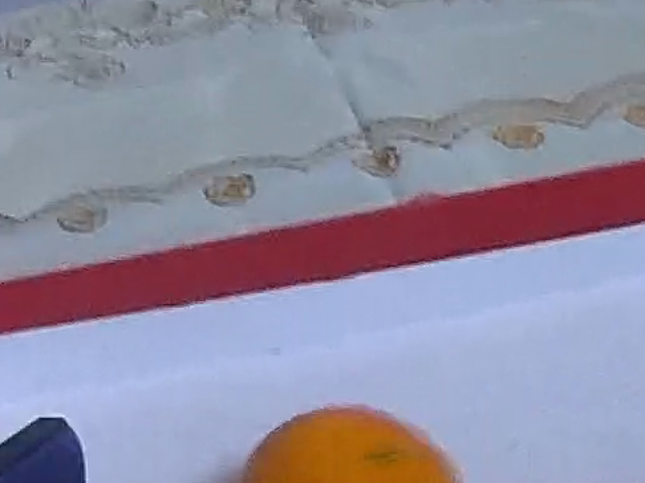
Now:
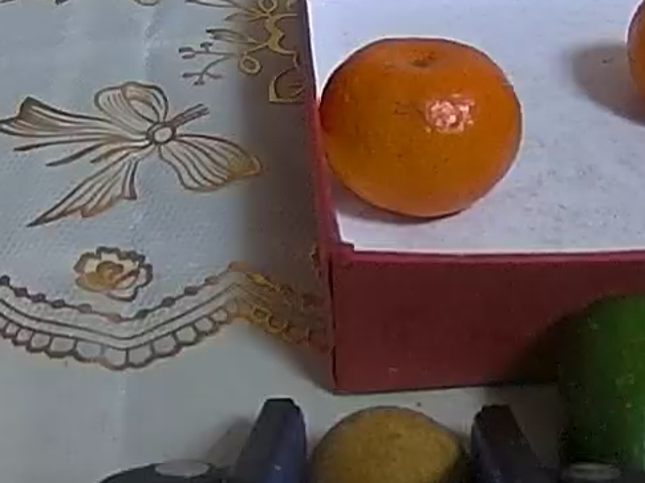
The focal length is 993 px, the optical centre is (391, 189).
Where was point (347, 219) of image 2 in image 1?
out of view
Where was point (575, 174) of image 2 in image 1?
out of view
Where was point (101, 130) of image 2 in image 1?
out of view
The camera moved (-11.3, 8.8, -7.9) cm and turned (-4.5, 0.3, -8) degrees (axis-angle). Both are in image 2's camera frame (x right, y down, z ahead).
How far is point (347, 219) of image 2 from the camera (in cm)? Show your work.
Match in image 1: out of view, so can't triangulate
Depth ≈ 22.6 cm
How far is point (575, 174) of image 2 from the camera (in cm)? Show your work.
Match in image 1: out of view, so can't triangulate
Depth ≈ 24.4 cm
